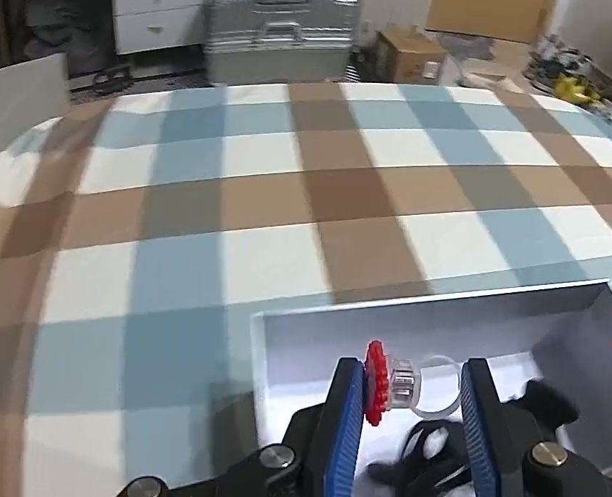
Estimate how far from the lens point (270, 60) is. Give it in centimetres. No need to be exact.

128 centimetres.

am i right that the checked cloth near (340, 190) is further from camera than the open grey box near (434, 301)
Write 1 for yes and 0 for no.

1

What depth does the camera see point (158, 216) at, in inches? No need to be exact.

12 inches.

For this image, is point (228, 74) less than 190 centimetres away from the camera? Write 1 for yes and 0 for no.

1

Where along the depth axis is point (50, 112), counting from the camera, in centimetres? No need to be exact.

44 centimetres.

